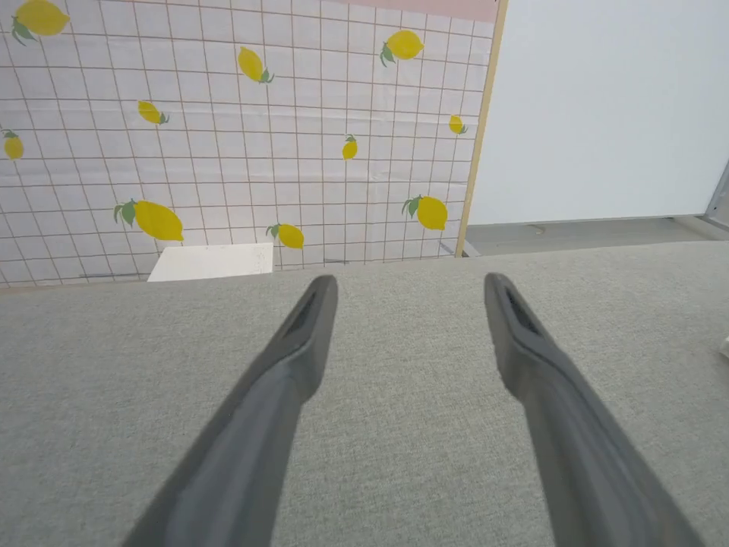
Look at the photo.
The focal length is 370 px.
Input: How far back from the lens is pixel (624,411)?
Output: Roughly 22 centimeters.
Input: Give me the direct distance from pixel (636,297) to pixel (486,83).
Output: Roughly 61 centimeters.
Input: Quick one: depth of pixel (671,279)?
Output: Roughly 37 centimeters.
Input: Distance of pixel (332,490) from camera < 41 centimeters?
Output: Yes.
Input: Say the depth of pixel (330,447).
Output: Roughly 20 centimeters.
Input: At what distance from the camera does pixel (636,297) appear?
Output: Roughly 33 centimeters.
